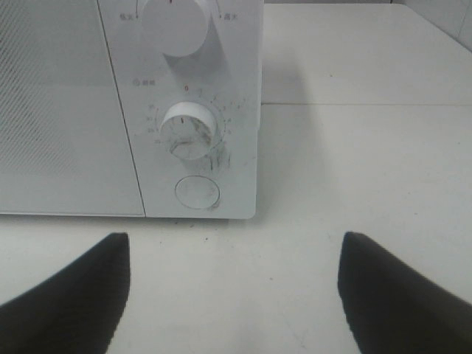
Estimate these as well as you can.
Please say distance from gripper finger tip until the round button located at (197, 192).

My estimate: 176 mm.

